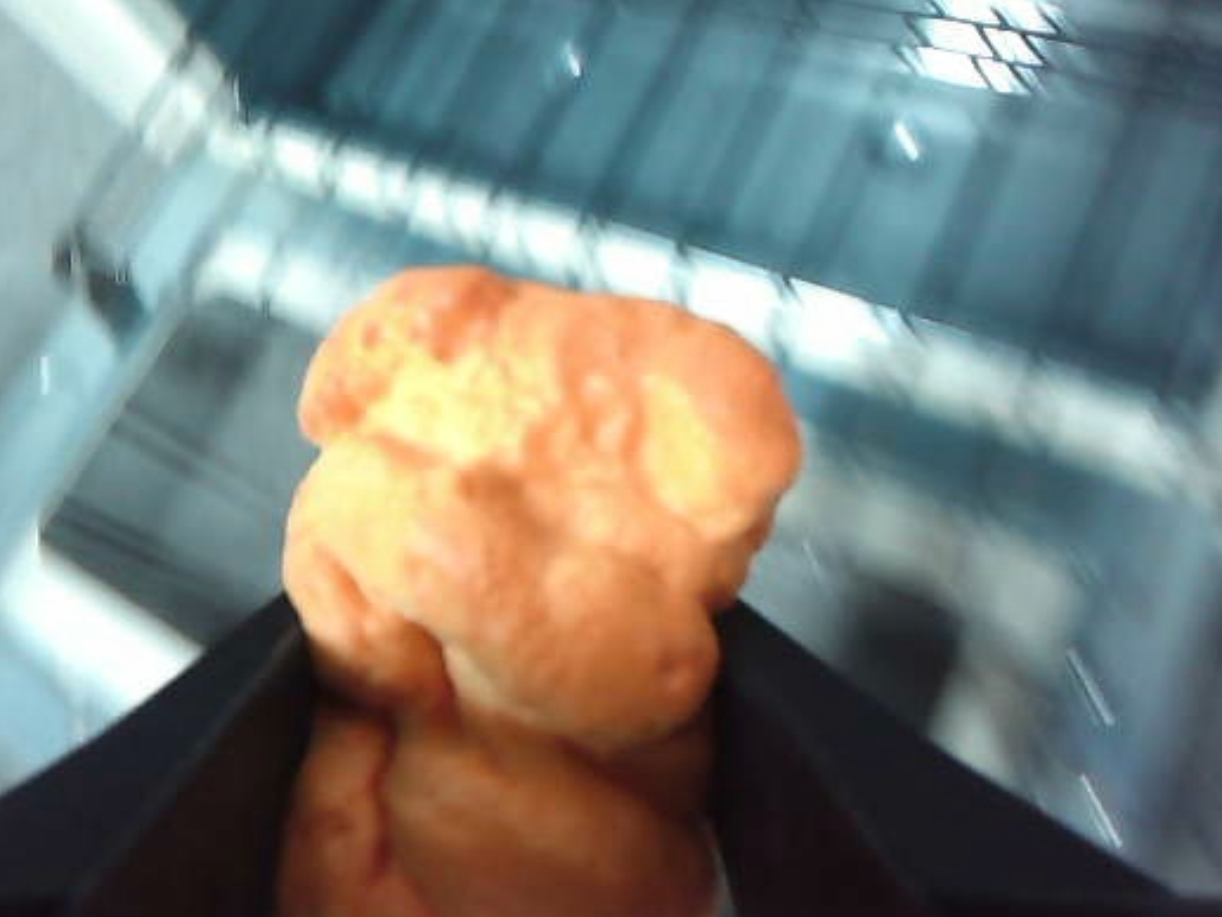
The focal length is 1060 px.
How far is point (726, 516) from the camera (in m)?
0.096
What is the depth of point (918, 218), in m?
0.271
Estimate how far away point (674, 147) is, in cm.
30.2
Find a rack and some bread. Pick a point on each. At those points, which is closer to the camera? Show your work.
Rack: pixel (717, 3), depth: about 30.9 cm
Bread: pixel (540, 499), depth: about 9.7 cm
Compare the depths: 9.7 < 30.9
Answer: bread
